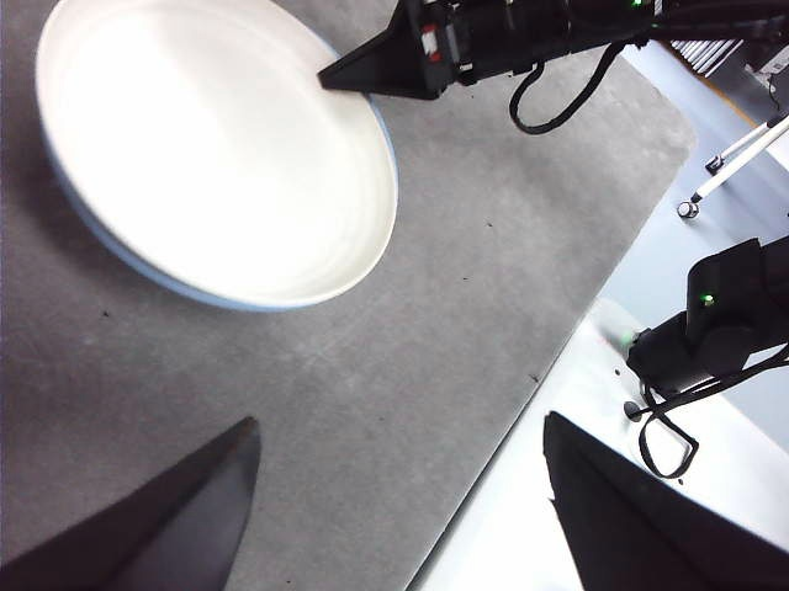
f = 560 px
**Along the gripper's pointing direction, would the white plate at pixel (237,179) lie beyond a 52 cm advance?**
no

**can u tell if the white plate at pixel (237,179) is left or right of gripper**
Hmm, left.

